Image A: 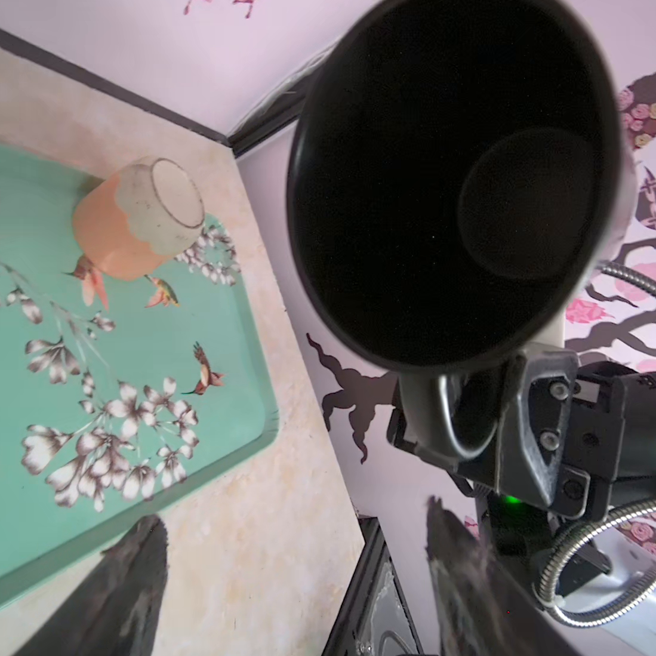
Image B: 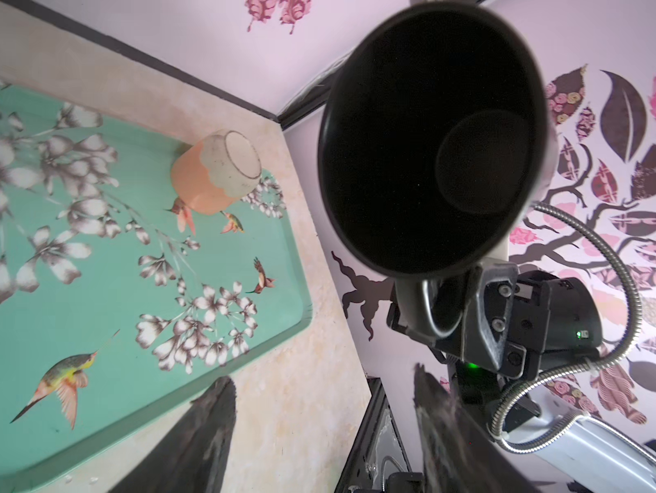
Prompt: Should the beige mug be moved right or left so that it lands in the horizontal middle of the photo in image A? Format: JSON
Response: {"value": "right"}

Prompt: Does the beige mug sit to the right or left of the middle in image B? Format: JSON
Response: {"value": "left"}

